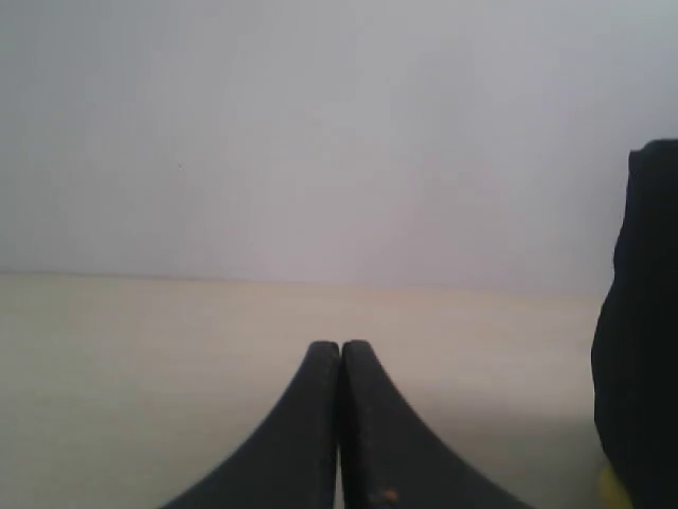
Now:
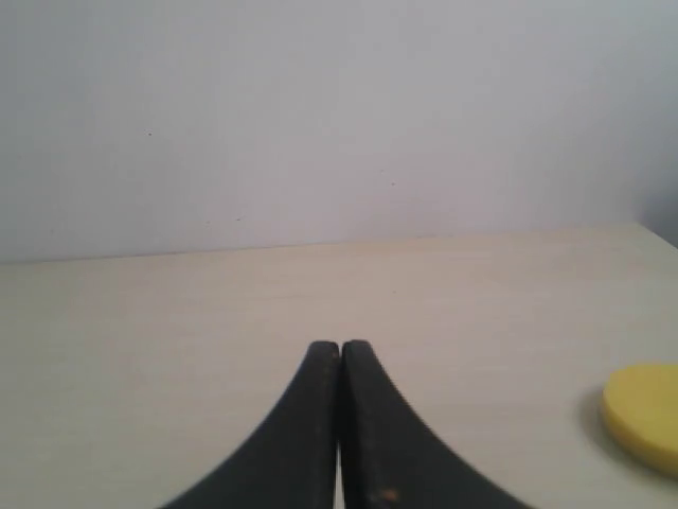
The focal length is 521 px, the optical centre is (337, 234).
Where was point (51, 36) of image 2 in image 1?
[100, 69]
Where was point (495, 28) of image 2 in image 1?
[522, 104]
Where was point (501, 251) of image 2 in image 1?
[511, 319]
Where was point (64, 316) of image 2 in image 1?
[73, 338]
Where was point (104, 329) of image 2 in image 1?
[111, 356]
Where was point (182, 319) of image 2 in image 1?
[189, 354]
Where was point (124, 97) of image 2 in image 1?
[160, 132]
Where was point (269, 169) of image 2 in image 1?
[290, 214]
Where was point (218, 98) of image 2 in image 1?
[250, 142]
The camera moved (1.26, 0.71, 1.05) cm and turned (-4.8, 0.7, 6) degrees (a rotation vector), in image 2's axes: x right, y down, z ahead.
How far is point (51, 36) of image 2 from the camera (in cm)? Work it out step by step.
In image 1: (100, 69)
Lens distortion: small
Without the rotation = (100, 69) rotated by (4.8, -0.7, -6) degrees = (66, 46)
Shift in x = 66 - 51 = 15 px
Pixels from centre = 66 - 337 = -271 px
Depth = (focal length * move right - pixels from centre * move ahead) / shift = (521 * 1.26 - (-271) * 1.05) / 15 = (656.46 - (-284.55)) / 15 = 941.01 / 15 = 62.7 cm
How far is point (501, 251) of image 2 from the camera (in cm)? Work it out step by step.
In image 1: (511, 319)
Lens distortion: small
Without the rotation = (511, 319) rotated by (4.8, -0.7, -6) degrees = (508, 257)
Shift in x = 508 - 501 = 7 px, too small to triangulate
Depth by eye ~ 68.9 cm
